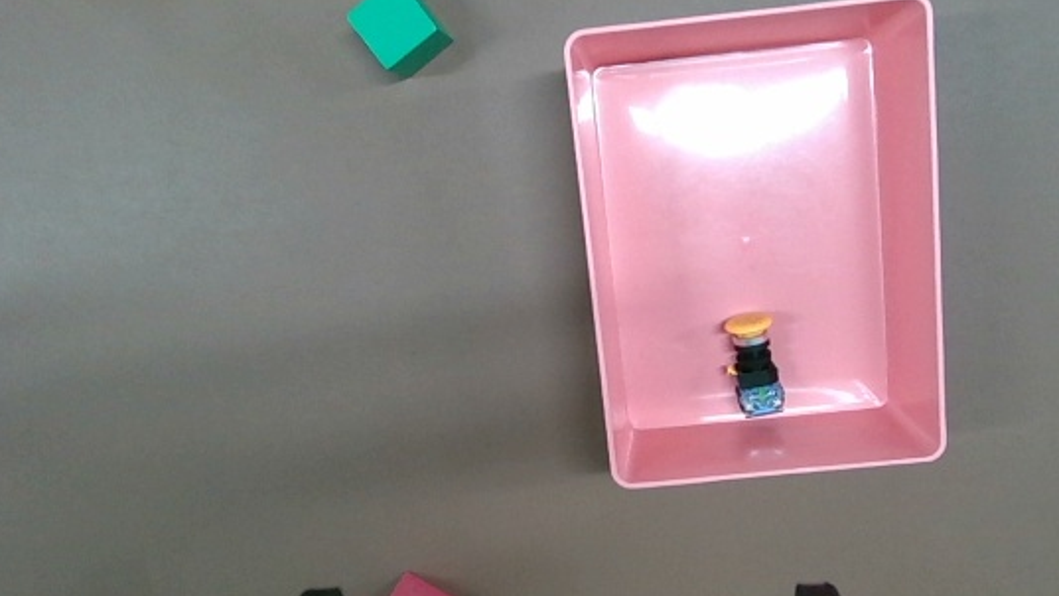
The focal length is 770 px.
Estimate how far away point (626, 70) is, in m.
0.590
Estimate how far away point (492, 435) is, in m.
0.654
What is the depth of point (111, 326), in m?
0.646
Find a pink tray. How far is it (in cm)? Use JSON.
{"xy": [756, 147], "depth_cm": 59.9}
